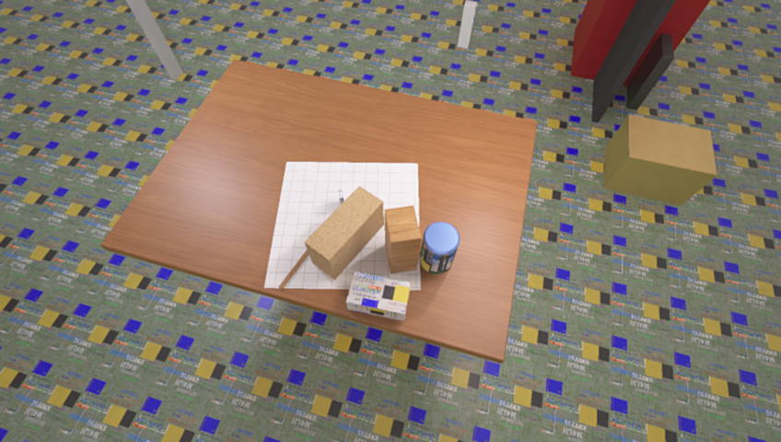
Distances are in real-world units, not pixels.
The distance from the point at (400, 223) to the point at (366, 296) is 0.166 m.
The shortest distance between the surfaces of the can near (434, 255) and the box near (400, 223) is 0.011 m.
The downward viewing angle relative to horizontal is 60 degrees.
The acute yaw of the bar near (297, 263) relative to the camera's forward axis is 30 degrees.
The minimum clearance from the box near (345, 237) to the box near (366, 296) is 0.036 m.
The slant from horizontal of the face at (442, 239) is 0 degrees.
